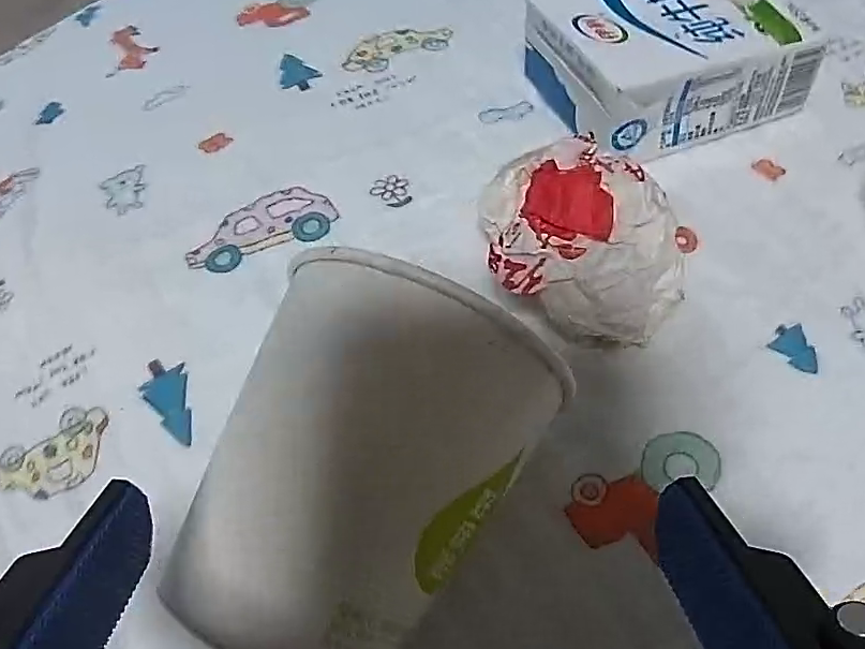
Tallying items from right to left across the image, does the crumpled wrapper seen at <576, 251> get tallied before the white paper cup seen at <369, 475>?
(a) yes
(b) no
Answer: a
Suppose the white paper cup seen at <369, 475> is dragged straight away from the crumpled wrapper seen at <576, 251>. Which way does it move in the camera's view, right or left?
(a) right
(b) left
Answer: b
